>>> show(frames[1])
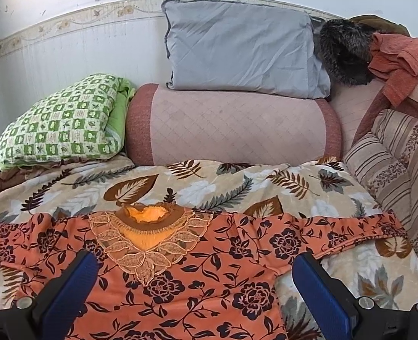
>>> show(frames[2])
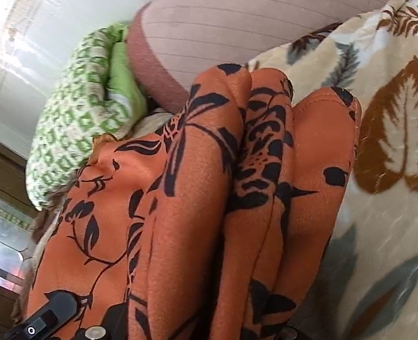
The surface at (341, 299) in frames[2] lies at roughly 0.156 meters from the camera.
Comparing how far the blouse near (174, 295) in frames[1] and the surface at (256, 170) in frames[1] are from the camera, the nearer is the blouse near (174, 295) in frames[1].
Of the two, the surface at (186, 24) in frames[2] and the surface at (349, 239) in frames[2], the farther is the surface at (186, 24) in frames[2].
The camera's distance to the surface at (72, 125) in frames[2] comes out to 0.541 meters.
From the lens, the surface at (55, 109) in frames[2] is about 0.587 meters away.
